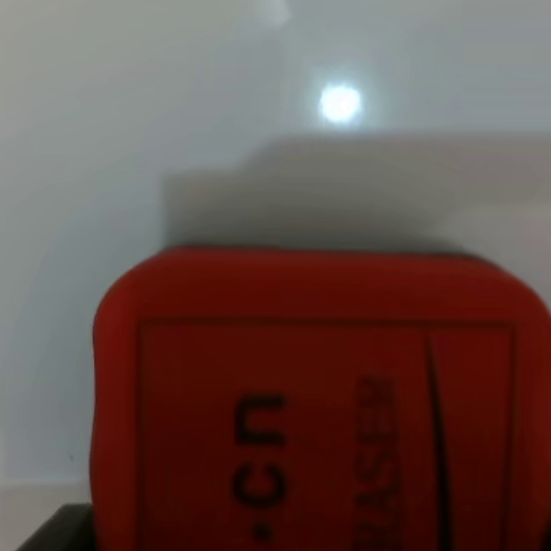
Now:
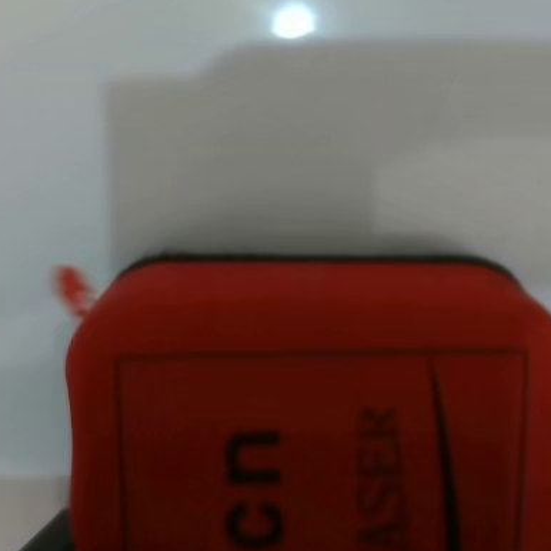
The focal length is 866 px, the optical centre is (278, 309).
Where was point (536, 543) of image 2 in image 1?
moved
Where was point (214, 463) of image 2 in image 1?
moved
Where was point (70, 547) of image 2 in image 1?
on the gripper
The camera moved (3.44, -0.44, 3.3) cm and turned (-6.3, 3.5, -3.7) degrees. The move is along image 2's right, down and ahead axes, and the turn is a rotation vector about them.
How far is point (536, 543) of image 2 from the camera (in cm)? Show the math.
Same point in image 1: it moved, so can't triangulate
Depth by eye ≈ 9.4 cm
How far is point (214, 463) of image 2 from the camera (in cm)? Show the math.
Same point in image 1: it moved, so can't triangulate
Depth by eye ≈ 9.1 cm
